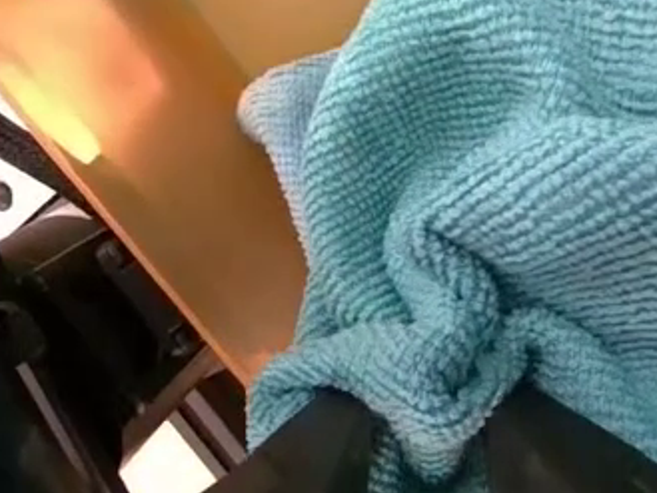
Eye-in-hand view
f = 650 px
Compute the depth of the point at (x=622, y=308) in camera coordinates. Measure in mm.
Its depth is about 89 millimetres.
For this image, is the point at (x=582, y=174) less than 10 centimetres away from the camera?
yes
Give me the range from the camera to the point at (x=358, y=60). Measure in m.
0.101 metres, roughly.
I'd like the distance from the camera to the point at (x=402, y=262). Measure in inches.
I'd estimate 3.7 inches.
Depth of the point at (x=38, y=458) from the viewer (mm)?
Around 83 millimetres.
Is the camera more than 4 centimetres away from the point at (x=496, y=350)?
yes
